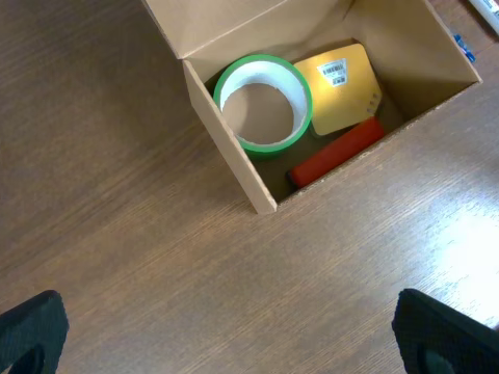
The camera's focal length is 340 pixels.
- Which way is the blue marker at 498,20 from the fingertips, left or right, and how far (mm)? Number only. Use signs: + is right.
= 282
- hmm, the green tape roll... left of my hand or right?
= right
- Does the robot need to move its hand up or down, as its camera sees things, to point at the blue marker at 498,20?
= up
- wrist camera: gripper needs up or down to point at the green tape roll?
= up
